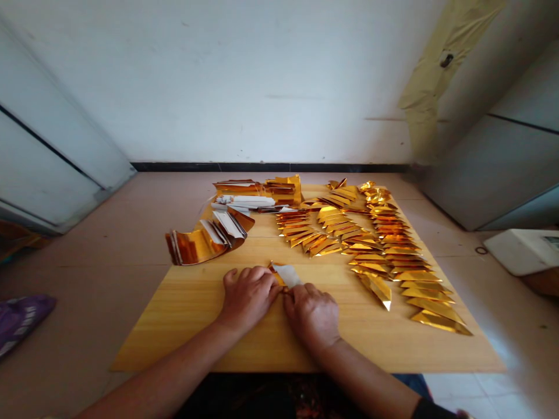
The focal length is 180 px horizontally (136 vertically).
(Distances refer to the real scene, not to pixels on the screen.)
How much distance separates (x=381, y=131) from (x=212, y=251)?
1.568m

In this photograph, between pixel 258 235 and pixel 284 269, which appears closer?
pixel 284 269

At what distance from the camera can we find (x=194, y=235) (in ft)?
1.525

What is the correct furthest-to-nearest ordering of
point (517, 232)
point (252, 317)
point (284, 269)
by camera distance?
point (517, 232)
point (284, 269)
point (252, 317)

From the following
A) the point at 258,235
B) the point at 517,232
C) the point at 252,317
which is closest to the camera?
the point at 252,317

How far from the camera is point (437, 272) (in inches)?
14.68

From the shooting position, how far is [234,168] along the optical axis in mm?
1701

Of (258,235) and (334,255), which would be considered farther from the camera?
(258,235)

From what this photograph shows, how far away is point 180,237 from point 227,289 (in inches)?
7.29

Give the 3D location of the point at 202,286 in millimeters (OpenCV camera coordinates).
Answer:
(-153, 204, 389)

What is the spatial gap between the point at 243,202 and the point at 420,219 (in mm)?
1364

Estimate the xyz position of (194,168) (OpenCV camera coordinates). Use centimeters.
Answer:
(-75.2, -48.4, 171.7)

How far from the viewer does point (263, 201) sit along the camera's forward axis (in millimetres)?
499

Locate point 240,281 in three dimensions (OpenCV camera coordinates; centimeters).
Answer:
(-6.9, 17.4, 34.7)

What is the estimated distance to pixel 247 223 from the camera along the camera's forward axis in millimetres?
479

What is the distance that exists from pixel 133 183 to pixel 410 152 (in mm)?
2328

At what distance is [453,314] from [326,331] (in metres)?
0.252

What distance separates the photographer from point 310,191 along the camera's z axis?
635mm

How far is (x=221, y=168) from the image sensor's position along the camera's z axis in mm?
1717

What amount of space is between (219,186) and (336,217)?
380 millimetres

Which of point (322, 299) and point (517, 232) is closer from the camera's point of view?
point (322, 299)

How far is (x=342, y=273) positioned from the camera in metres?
0.388

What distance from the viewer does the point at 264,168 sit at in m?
1.717
